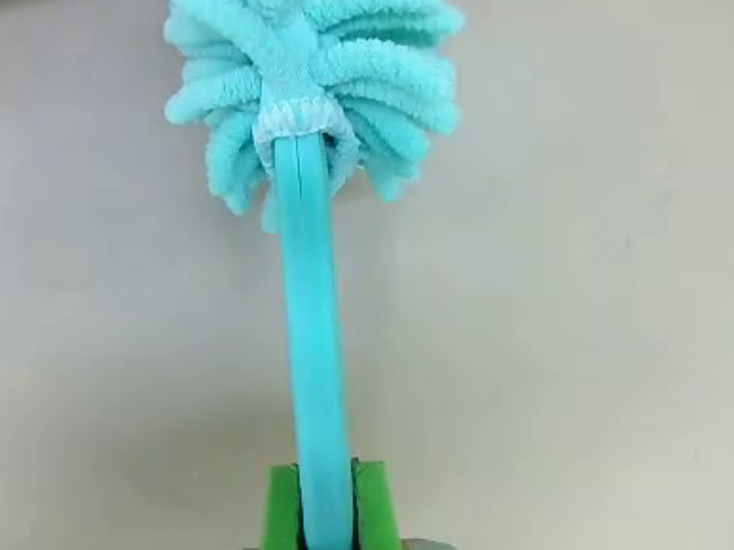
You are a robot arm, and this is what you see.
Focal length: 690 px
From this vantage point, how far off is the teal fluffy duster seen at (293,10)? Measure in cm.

11.3cm.

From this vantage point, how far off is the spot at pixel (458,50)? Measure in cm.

26.0cm.

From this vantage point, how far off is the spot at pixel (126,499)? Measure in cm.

25.3cm.

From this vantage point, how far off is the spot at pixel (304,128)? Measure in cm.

11.6cm.

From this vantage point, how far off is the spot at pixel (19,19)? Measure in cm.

23.7cm.

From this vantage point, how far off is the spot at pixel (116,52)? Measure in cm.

24.3cm.

